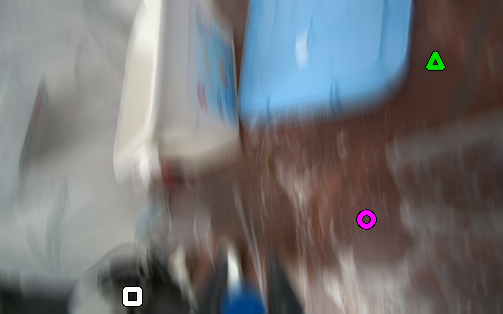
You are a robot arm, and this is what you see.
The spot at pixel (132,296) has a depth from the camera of 0.159 m.
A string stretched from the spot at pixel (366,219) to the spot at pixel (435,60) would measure 0.159 m.
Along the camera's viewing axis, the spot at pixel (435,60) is 0.168 m out.
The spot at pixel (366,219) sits 0.190 m from the camera.
